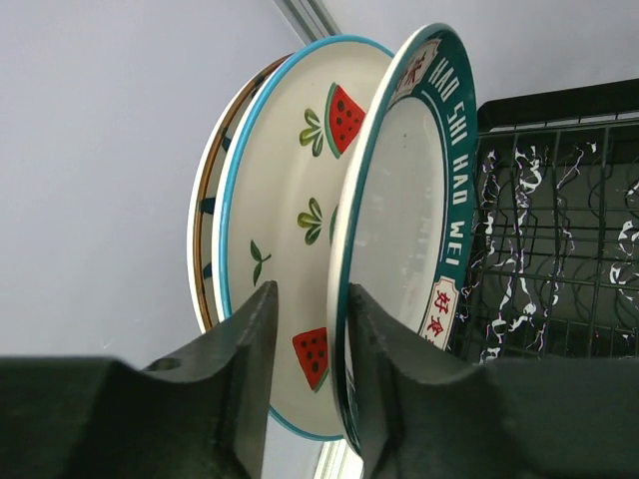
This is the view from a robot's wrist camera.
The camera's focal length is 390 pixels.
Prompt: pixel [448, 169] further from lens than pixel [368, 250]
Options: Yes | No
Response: Yes

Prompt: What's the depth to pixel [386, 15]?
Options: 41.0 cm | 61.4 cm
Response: 41.0 cm

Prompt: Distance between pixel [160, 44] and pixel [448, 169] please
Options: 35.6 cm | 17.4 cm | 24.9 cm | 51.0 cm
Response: 24.9 cm

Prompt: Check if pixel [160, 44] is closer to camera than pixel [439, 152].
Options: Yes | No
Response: No

